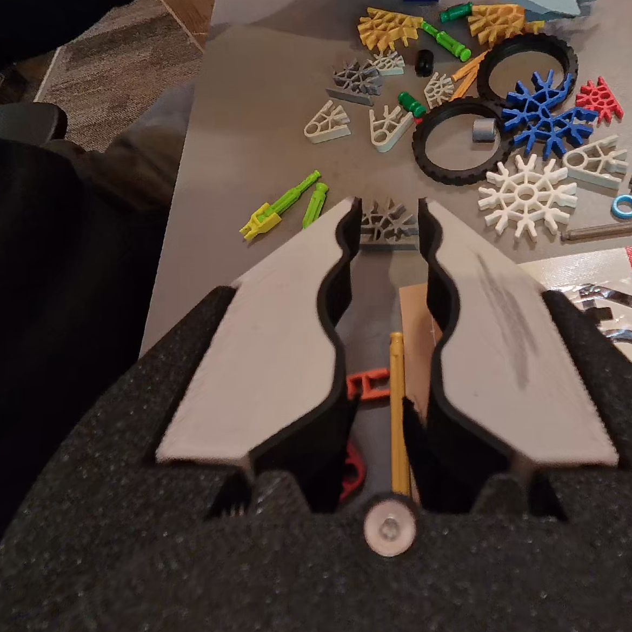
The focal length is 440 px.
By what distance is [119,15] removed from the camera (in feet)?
6.198

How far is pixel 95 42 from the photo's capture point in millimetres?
1881

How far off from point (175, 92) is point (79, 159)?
0.109 m

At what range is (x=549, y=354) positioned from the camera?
7.5 centimetres

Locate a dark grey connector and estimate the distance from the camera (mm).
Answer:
[388, 225], 185 mm

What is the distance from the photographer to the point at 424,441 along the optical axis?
0.154 meters

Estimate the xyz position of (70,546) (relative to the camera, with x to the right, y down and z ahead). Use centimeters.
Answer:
(-2.8, 2.7, 6.4)

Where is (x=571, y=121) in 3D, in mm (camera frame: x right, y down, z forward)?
(104, -79, 152)

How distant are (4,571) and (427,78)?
22.1 centimetres

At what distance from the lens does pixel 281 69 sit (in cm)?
24.6

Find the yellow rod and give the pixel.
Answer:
[397,405]

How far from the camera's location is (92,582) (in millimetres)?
61

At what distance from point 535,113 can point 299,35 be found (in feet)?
0.528

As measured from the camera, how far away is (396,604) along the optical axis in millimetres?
50

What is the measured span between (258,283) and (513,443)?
0.061 meters

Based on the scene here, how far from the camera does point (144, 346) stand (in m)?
0.226
